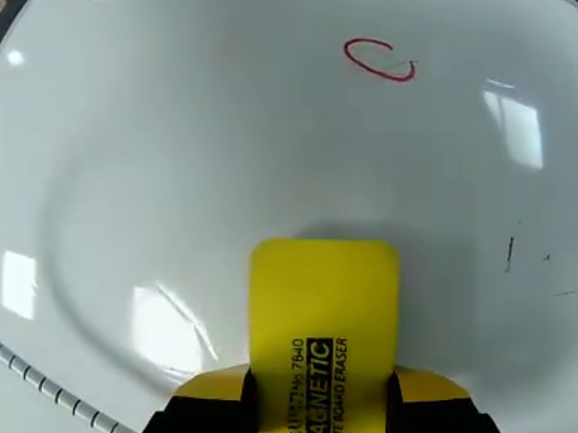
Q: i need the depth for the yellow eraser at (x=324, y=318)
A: 88 millimetres
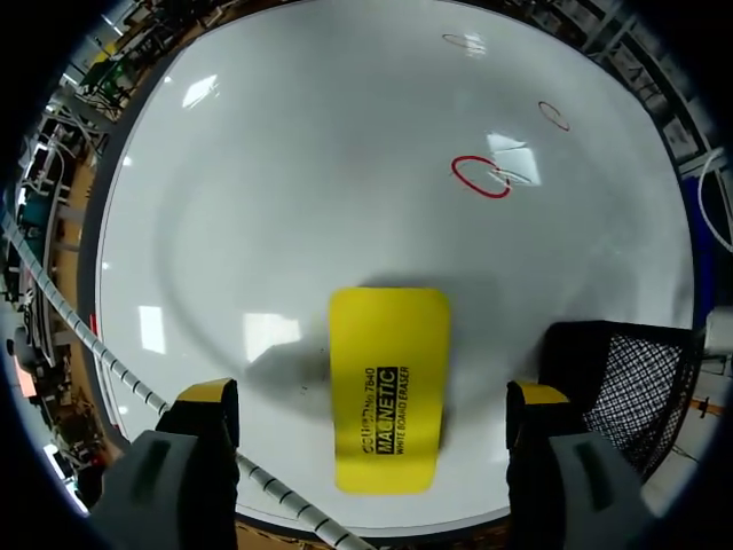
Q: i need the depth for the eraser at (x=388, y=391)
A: 95 millimetres
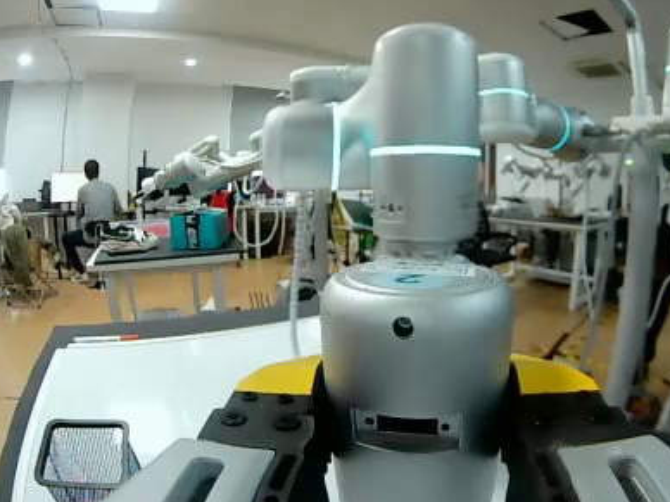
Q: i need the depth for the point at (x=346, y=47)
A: 3686 millimetres
